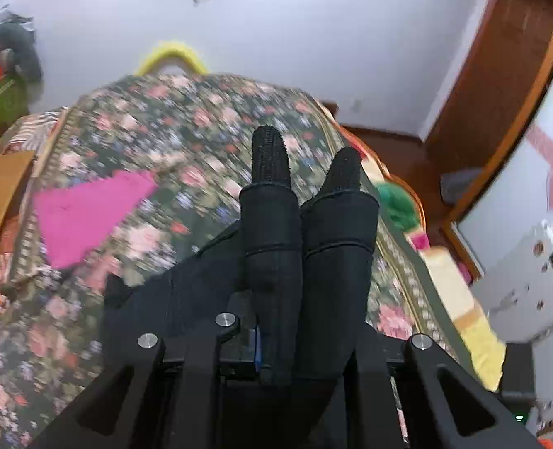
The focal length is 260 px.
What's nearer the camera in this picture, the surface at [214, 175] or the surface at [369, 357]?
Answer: The surface at [369, 357]
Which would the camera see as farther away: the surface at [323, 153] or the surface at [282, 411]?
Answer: The surface at [323, 153]
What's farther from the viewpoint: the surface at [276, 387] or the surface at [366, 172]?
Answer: The surface at [366, 172]
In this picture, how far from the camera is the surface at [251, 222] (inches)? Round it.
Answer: 4 in
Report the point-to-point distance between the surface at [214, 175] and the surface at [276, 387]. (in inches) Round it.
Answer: 15 in
